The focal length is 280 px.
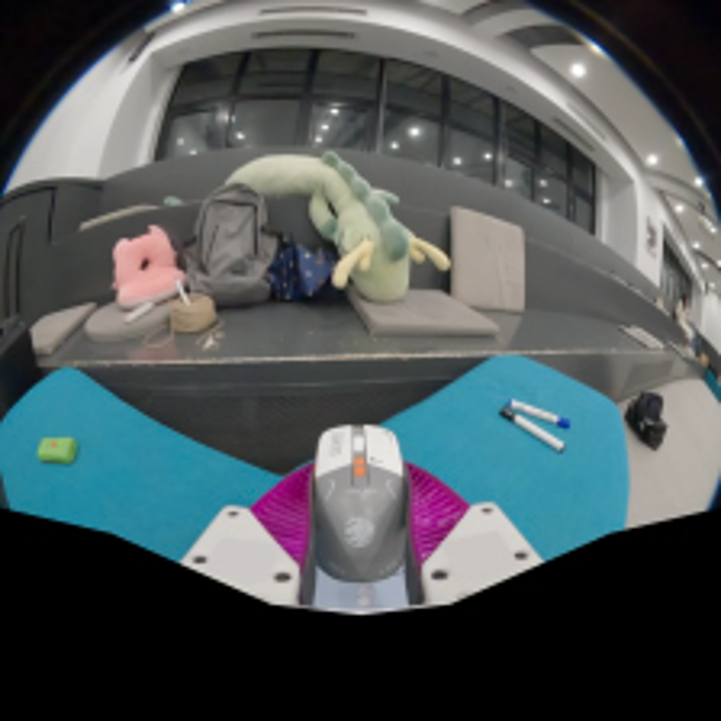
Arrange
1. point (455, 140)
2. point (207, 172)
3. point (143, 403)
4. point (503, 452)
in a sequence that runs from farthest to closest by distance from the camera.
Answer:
point (455, 140)
point (207, 172)
point (143, 403)
point (503, 452)

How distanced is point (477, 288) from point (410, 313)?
1.771 ft

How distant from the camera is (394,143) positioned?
2.098 m

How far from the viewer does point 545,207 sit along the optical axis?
268.7cm

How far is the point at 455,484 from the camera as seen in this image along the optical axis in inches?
12.65

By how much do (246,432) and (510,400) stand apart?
0.604m

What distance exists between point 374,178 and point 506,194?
1.079 metres

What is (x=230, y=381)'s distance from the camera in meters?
0.580

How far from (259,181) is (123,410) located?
100.5cm

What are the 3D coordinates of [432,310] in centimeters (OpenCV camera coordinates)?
(24.6, -16.7, 93.3)

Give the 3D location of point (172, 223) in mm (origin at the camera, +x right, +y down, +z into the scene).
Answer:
(-752, -541, 831)

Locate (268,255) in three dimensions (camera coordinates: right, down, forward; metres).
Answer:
(-0.319, -0.359, 0.896)

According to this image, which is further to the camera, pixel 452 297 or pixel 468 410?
pixel 452 297

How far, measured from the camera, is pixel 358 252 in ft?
2.529

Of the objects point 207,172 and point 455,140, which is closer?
point 207,172

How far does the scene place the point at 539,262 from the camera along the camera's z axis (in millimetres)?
1341

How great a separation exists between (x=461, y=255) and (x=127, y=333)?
1308 mm

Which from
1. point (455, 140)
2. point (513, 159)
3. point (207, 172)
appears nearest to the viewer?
point (207, 172)

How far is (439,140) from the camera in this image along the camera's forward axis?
2.142m

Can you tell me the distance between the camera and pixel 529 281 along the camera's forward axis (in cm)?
137.3

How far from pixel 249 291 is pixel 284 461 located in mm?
545

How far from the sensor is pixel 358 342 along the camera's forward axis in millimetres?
711

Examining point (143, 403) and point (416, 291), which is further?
point (416, 291)
